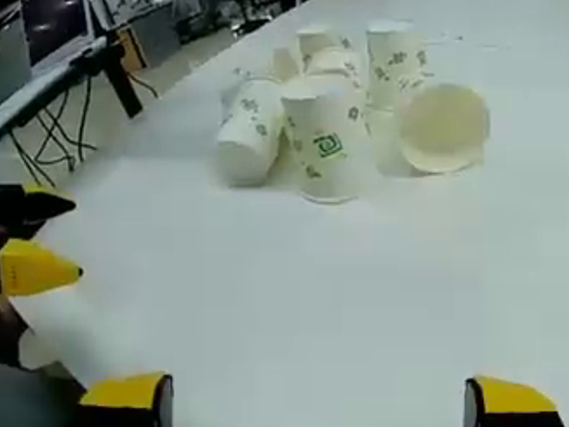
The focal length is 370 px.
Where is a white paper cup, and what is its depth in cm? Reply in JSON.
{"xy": [253, 121], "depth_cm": 29.8}
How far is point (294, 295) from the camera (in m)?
0.219
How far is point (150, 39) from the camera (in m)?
4.015
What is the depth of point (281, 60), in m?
0.398
